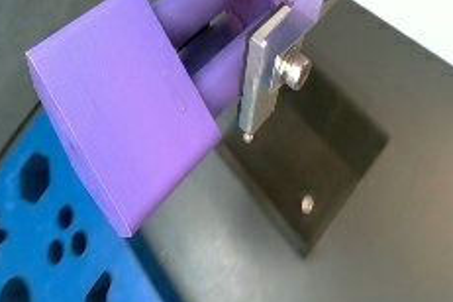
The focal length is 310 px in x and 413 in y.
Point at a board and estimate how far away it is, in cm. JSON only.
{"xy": [42, 281], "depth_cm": 29.7}
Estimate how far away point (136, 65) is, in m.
0.11
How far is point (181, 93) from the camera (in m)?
0.11
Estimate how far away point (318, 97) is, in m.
0.29
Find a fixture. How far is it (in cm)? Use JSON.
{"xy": [318, 163], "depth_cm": 29.2}
